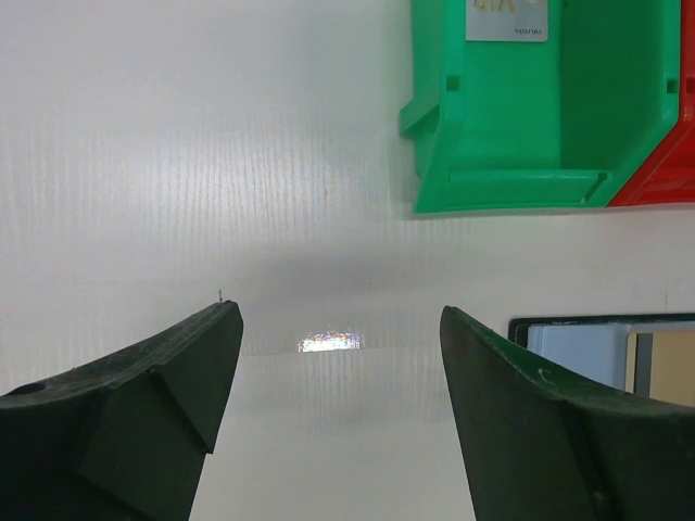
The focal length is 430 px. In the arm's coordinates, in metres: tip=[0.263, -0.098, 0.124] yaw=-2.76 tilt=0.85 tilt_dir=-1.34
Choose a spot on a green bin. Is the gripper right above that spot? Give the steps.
Green bin: pixel (546, 98)
Where the gripper would land: (314, 279)
Error right in the image ≈ 0.149 m
Error up in the image ≈ 0.116 m
Image right, in the arm's axes = (cos(yaw), sin(yaw)) = (cos(-2.76), sin(-2.76)) = (-0.928, -0.372)
Image up, in the arm's axes = (-sin(yaw), cos(yaw)) = (0.372, -0.928)
Move = error right · image right + error up · image up = 0.149 · (-0.928, -0.372) + 0.116 · (0.372, -0.928) = (-0.095, -0.163) m
Target = tip + move = (0.263, -0.098) + (-0.095, -0.163) = (0.168, -0.261) m
Distance to move = √((-0.095)² + (-0.163)²) = 0.189 m
Lined up (within 0.02 m)? 0.189 ≥ 0.02, so no
